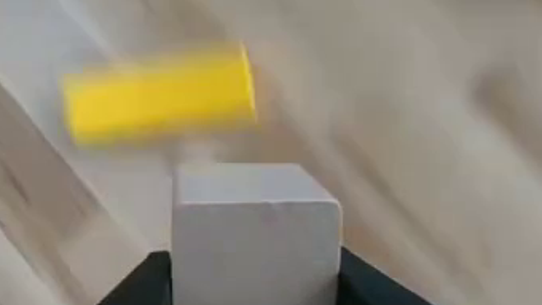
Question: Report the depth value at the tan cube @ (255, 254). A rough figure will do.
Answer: 0.09 meters

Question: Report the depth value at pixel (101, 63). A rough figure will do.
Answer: 0.22 meters

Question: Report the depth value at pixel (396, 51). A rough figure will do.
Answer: 0.21 meters

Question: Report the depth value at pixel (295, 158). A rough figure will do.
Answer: 0.21 meters

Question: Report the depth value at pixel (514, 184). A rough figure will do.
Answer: 0.21 meters

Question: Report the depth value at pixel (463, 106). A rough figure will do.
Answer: 0.21 meters

